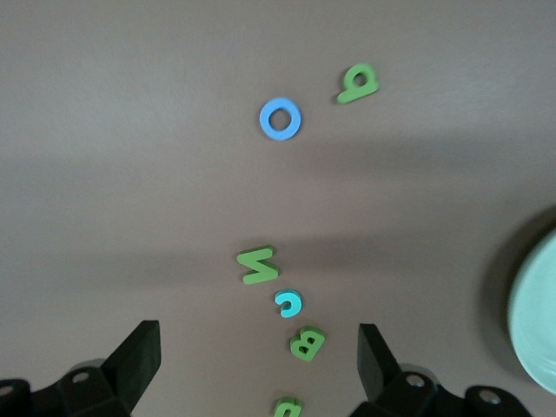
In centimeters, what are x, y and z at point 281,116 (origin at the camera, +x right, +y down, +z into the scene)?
(0.0, -8.0, 28.3)

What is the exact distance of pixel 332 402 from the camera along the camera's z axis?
349 millimetres

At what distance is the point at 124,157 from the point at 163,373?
0.710 feet

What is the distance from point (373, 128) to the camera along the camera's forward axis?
288 mm

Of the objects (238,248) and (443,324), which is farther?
(443,324)

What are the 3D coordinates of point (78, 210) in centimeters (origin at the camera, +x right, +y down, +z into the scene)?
(-18.0, -0.1, 29.8)

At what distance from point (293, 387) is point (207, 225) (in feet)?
0.623

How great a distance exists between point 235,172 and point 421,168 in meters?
0.164

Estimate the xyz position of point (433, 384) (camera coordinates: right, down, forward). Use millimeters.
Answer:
(47, 53, 103)

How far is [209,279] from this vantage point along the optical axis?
31.6cm

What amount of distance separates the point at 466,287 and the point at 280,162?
0.705 ft

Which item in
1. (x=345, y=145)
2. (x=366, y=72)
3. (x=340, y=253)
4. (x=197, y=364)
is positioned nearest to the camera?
(x=366, y=72)

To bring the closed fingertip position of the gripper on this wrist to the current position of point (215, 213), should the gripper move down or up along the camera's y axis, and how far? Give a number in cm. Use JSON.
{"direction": "up", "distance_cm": 6.1}

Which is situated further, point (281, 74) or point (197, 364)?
point (197, 364)

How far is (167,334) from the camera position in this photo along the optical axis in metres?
0.328

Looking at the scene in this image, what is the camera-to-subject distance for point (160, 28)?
0.267 meters

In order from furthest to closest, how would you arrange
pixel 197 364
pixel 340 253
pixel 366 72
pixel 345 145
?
1. pixel 197 364
2. pixel 340 253
3. pixel 345 145
4. pixel 366 72

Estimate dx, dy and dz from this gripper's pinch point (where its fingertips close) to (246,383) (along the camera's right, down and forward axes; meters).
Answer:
(-0.025, 0.113, 0.178)

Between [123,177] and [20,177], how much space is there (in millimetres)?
90

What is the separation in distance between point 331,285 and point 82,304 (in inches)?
9.38

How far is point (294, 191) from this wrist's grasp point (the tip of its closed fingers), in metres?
0.159

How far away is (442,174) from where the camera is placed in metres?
0.298

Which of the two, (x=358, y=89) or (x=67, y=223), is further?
(x=67, y=223)

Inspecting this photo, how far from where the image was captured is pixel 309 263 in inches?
12.39

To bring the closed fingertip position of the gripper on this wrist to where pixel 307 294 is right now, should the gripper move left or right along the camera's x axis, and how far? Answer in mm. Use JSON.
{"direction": "right", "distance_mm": 36}

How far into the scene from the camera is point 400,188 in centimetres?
30.0

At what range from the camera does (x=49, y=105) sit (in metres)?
0.278
